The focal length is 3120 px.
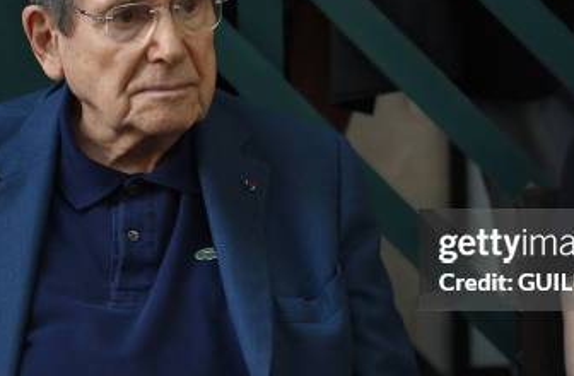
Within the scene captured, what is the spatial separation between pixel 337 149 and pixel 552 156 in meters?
1.76

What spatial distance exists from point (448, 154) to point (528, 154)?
247 cm

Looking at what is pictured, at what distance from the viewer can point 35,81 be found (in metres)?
5.62

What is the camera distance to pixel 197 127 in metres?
4.83

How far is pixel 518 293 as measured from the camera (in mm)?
5350

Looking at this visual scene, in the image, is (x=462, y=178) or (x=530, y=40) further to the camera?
(x=462, y=178)

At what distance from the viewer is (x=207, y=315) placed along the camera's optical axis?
454 cm

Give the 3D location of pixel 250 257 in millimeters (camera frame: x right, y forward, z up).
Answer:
(-54, 4569, -101)

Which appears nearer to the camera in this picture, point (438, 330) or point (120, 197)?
point (120, 197)

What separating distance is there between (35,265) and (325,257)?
0.46 meters

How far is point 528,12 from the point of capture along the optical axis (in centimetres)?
583

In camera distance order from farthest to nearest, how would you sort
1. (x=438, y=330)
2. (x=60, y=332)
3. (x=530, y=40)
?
(x=438, y=330) > (x=530, y=40) > (x=60, y=332)

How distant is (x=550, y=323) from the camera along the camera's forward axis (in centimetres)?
530

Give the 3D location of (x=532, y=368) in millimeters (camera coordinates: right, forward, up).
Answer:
(417, 5312, -307)

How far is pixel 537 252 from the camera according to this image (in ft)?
17.4

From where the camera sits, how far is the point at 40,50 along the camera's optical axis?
4.81m

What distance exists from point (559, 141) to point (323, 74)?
0.52m

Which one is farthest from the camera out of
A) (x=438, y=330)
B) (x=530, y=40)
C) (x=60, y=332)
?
(x=438, y=330)

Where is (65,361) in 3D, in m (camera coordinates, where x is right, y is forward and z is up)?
(-0.31, 4.44, -0.25)

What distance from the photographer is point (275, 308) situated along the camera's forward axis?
4.57 metres

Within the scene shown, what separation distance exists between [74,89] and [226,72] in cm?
91

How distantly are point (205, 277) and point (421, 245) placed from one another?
1273mm

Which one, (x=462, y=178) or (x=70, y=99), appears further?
(x=462, y=178)
